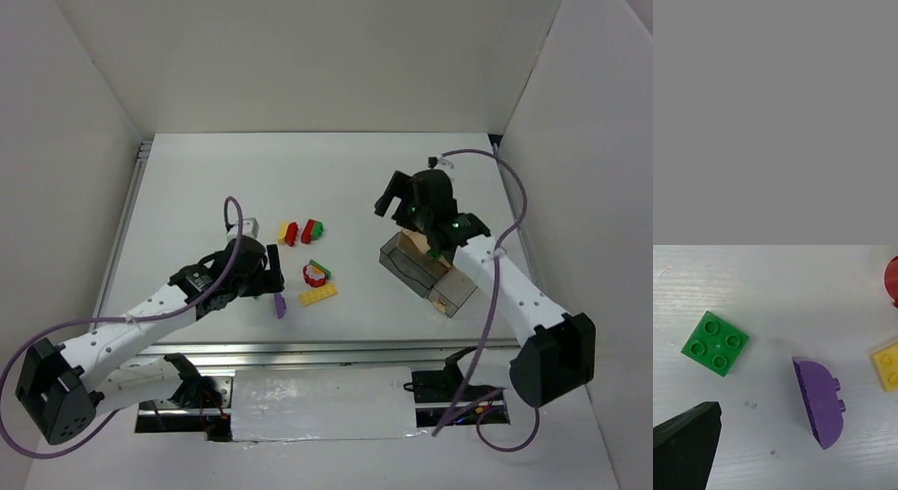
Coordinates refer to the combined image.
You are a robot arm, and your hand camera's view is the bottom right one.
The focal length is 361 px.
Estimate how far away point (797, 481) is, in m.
0.277
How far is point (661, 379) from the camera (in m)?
0.241
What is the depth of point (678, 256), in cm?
23.3
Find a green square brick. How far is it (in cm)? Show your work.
Location: (715, 342)
Opposite edges: (694, 331), (737, 357)
Size in pixels = √((737 - 694)² + (357 - 331)²) = 50 px
Real size ≈ 3.1 cm
Depth = focal length · real size / size in pixels = 361 · 3.1 / 50 = 22.4 cm
